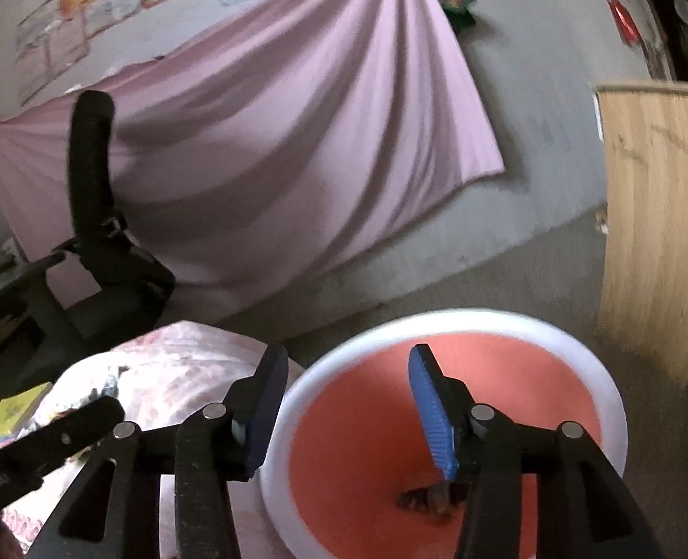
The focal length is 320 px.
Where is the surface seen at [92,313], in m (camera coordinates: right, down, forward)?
(-0.668, 0.099, 0.643)

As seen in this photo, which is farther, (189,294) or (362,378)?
(189,294)

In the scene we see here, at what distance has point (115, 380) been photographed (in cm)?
27.7

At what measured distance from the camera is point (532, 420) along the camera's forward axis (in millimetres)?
244

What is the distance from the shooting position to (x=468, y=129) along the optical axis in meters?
1.040

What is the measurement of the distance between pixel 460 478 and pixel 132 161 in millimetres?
1134

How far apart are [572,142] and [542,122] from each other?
281 millimetres

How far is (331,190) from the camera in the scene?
1.024m

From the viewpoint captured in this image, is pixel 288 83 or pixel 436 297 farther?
pixel 436 297

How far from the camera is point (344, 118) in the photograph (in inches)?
37.83

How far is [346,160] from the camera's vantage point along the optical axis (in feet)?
3.283

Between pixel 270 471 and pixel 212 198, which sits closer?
pixel 270 471

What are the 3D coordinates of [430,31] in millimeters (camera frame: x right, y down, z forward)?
(325, -922, 879)

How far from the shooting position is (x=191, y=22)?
72.9 cm

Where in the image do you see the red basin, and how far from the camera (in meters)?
(450, 339), 0.311 meters

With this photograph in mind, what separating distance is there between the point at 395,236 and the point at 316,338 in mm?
495

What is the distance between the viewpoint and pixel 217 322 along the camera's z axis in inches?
43.08

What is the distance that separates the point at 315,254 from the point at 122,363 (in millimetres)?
822
